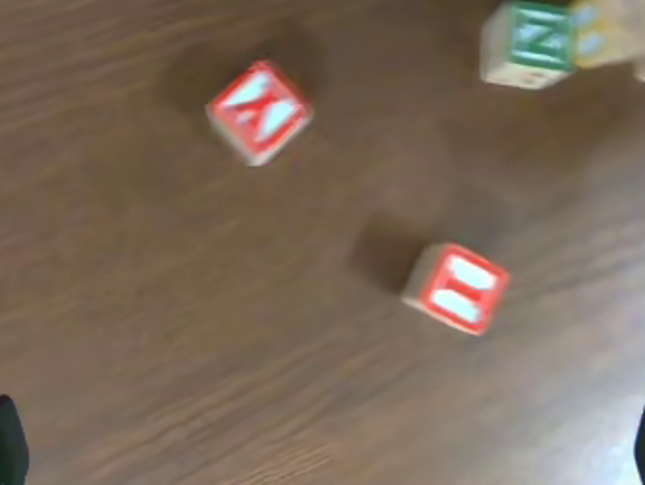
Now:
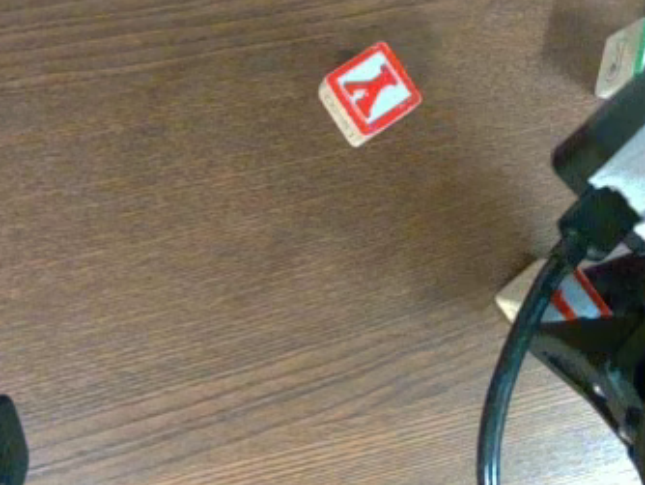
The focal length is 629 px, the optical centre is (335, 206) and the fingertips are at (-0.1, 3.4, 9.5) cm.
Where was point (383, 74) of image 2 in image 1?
[266, 92]
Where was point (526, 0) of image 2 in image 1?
[400, 0]
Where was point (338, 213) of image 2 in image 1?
[253, 234]
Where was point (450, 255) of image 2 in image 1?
[371, 258]
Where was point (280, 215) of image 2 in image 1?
[198, 244]
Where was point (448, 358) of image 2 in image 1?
[386, 357]
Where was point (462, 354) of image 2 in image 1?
[399, 351]
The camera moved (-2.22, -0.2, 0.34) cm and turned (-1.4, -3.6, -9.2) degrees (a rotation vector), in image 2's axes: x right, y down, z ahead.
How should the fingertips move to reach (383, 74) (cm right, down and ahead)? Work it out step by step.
Same point in image 1: (266, 92)
Lens distortion: small
Corrected for the turn = (266, 92) rotated by (1.4, 3.6, 9.2) degrees = (326, 70)
Disparity in x = 326 − 383 = -57 px
Pixels from centre = 326 − 335 = -9 px
Depth = (focal length × move right − pixels from centre × move ahead) ÷ disparity = (629 × (-2.22) − (-9) × 0.34) ÷ (-57) = (-1396.38 − (-3.06)) ÷ (-57) = -1393.32 ÷ (-57) = 24.4 cm
Right of the camera = (x − centre x) × depth ÷ focal length = (383 − 335) × 24.4 ÷ 629 = 1.9 cm
Down from the camera = (y − centre y) × depth ÷ focal length = (74 − 206) × 24.4 ÷ 629 = -5.1 cm
Offset = (right, down, depth) − fingertips = (1.9, -5.1, 24.4) − (-0.1, 3.4, 9.5) = (2.0, -8.5, 14.9) cm
Between the fingers? no
